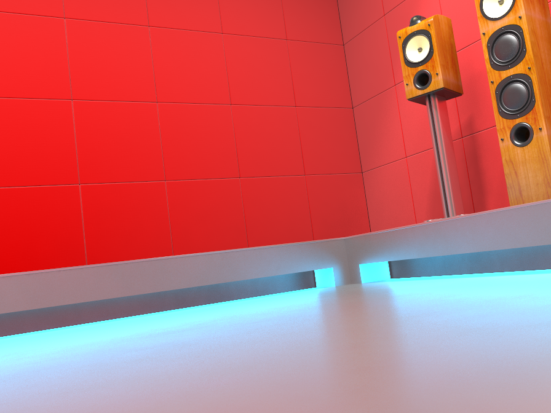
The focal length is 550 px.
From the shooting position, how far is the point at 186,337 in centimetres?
137

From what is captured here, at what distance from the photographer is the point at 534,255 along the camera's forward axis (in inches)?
84.0

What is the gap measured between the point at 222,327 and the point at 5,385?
0.61 m

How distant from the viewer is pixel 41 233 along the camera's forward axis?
118 inches

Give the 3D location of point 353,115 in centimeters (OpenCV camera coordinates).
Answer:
(60, -69, 413)

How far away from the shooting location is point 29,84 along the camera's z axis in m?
3.10

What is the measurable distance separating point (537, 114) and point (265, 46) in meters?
2.17

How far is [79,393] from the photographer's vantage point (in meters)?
0.80

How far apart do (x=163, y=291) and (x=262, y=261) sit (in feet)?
1.68

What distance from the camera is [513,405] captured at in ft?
1.55

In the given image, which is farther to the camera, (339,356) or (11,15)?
(11,15)

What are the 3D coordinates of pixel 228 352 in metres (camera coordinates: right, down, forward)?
(-0.09, 0.27, 1.02)

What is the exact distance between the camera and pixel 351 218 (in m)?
3.96

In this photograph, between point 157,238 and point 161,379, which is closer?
point 161,379

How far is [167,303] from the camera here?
2.66 m

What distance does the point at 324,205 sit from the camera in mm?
3869

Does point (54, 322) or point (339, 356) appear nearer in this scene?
point (339, 356)

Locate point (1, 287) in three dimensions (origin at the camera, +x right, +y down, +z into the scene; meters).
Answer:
(-1.08, 0.32, 2.17)

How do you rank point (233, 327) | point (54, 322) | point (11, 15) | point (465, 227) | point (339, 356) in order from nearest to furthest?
point (339, 356) < point (233, 327) < point (465, 227) < point (54, 322) < point (11, 15)

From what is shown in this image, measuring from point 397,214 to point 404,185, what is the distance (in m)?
0.22

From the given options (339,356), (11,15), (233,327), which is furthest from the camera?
(11,15)

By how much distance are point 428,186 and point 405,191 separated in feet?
0.72

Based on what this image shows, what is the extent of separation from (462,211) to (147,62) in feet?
6.89
